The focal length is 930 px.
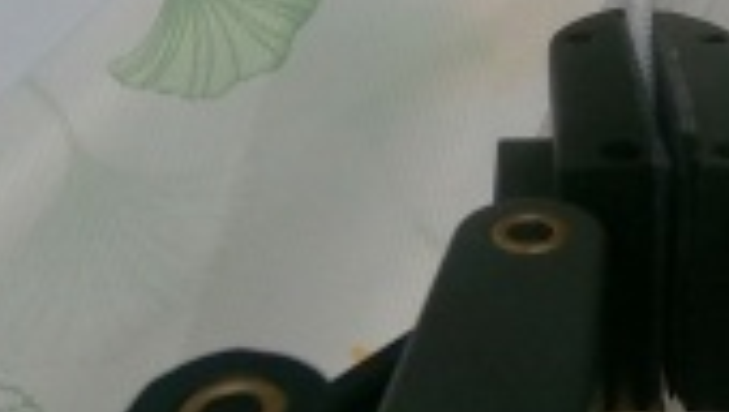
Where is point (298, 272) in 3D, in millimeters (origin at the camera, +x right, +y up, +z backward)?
(-12, -13, -191)

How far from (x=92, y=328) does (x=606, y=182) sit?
0.435 ft

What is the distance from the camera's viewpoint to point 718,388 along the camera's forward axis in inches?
3.34

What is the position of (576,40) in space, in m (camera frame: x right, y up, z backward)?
(0.027, 0.021, -0.114)

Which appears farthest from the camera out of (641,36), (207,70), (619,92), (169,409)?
(207,70)

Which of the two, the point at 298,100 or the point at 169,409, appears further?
the point at 298,100

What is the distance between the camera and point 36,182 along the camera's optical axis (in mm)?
211

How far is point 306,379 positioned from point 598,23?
0.230 feet

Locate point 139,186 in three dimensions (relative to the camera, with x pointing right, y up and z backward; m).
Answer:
(-0.044, 0.005, -0.207)

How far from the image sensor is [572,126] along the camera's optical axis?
0.299 ft

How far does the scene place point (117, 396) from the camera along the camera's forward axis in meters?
0.186

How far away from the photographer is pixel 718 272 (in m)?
0.082

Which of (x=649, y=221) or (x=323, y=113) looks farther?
(x=323, y=113)

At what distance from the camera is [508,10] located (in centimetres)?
21.1

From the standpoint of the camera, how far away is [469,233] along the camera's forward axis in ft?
0.263

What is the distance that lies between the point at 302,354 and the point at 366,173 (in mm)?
39

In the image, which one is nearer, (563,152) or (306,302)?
(563,152)

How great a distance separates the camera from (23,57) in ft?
0.748

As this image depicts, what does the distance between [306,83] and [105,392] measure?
2.86 inches

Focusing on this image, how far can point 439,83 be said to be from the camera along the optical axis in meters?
0.204

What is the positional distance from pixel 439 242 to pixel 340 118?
3.7 centimetres

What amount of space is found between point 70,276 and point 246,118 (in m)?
0.046

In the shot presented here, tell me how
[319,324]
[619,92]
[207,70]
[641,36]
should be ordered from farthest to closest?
[207,70] > [319,324] > [641,36] > [619,92]
